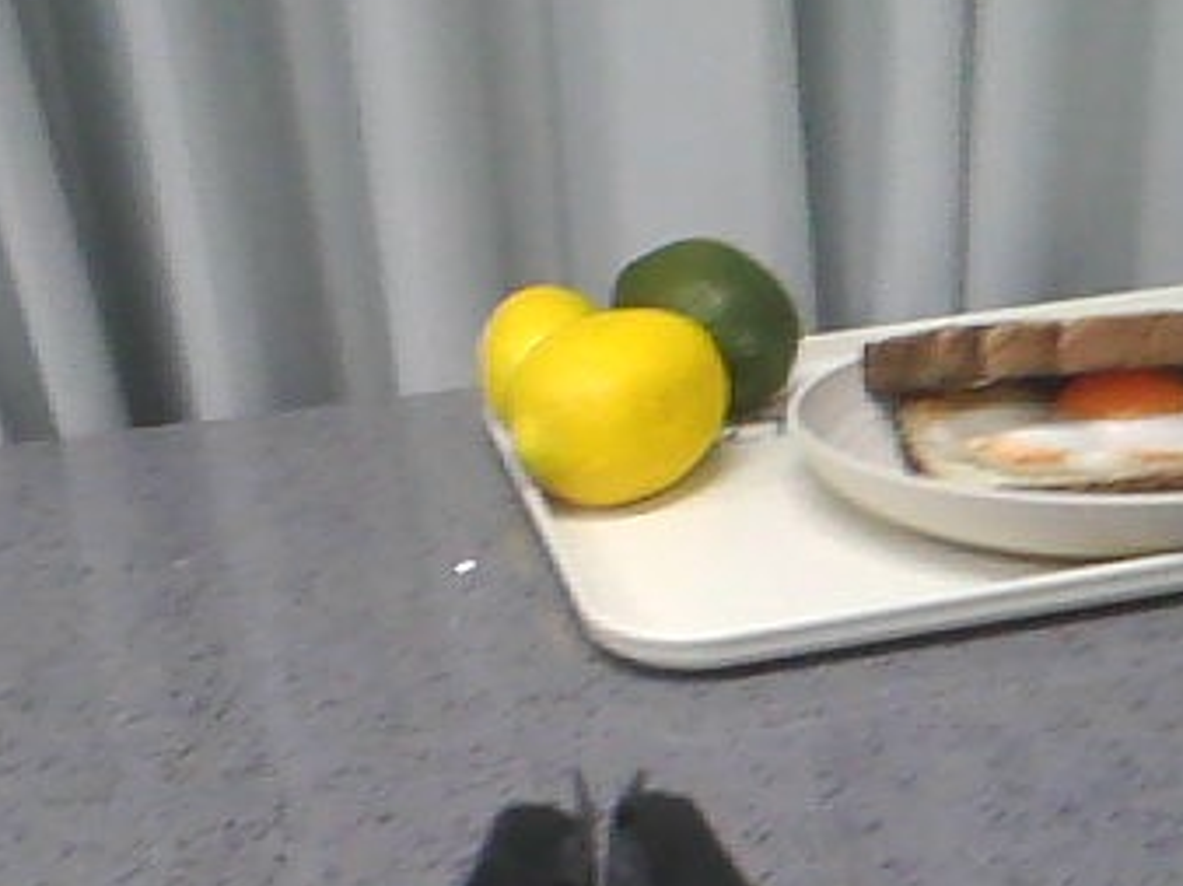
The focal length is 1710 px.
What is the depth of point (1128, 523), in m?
0.472
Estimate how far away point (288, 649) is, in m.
0.498
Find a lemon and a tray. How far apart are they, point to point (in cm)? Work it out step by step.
Lemon: pixel (617, 397), depth ~ 55.2 cm
Tray: pixel (747, 569), depth ~ 52.0 cm
Difference in the image plane ~ 6.7 cm
Depth difference = 55.2 - 52.0 = 3.2 cm
Total distance = sqrt(difference in the image plane**2 + depth difference**2) = sqrt(6.7**2 + 3.2**2) = 7.4 cm
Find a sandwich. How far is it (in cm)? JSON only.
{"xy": [1128, 397], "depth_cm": 53.7}
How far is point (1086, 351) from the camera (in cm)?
52.2
